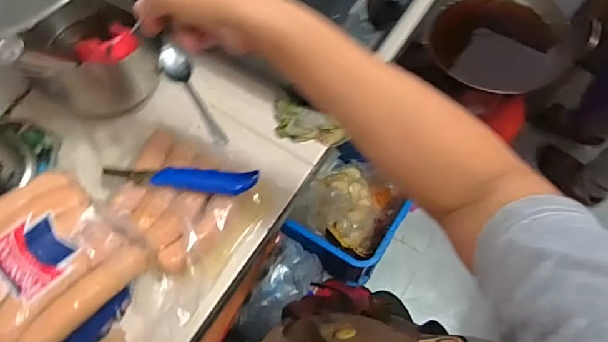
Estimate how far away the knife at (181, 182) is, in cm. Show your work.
Opposite edges: (102, 173), (257, 180)
True size parallel to the image plane ≈ 18.2 cm
Apparent size = sqrt((257 - 102)^2 + (180 - 173)^2) = 155 px
Focal length ≈ 440 px
Depth = focal length * true size / apparent size = 440 * 18.2 / 155 = 51.7 cm
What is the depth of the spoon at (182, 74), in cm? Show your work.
Opposite edges: (160, 48), (228, 140)
True size parallel to the image plane ≈ 15.7 cm
Apparent size = sqrt((228 - 160)^2 + (140 - 48)^2) = 114 px
Depth = focal length * true size / apparent size = 440 * 15.7 / 114 = 60.6 cm
